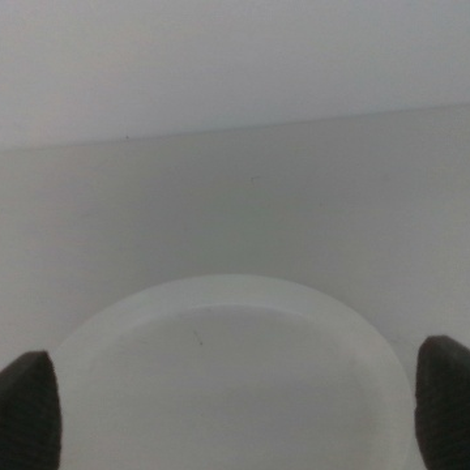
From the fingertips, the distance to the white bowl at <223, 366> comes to 20.8 cm.
